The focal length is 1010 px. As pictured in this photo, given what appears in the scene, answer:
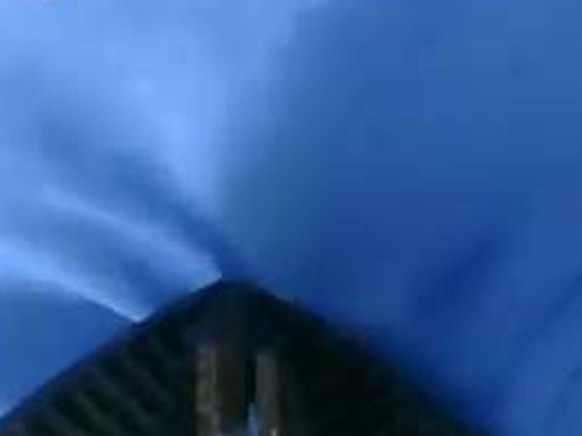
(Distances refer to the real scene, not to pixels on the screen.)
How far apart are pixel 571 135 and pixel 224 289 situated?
0.152 ft

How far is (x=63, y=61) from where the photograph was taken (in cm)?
11.2

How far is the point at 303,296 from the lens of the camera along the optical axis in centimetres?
12.5

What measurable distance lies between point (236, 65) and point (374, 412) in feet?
0.129

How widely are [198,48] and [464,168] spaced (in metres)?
0.031

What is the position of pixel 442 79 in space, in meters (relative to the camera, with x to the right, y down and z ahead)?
(0.015, -0.014, 0.102)

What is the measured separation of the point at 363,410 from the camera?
0.352ft

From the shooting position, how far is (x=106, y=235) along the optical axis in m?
0.126

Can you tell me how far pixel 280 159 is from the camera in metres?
0.113

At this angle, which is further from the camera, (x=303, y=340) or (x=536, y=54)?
(x=303, y=340)

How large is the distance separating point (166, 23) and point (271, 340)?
3.9 centimetres

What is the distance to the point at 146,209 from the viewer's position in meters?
0.122

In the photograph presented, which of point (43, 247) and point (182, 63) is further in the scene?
point (43, 247)

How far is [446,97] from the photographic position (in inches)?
4.05

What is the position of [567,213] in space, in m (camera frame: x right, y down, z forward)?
(0.030, 0.000, 0.109)

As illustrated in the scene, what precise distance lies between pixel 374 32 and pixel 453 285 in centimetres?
3.4

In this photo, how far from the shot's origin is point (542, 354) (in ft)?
0.395

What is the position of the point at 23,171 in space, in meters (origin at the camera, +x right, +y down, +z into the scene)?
(-0.032, -0.006, 0.123)

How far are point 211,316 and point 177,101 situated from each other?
26mm

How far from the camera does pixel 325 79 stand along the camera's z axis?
10.5 cm
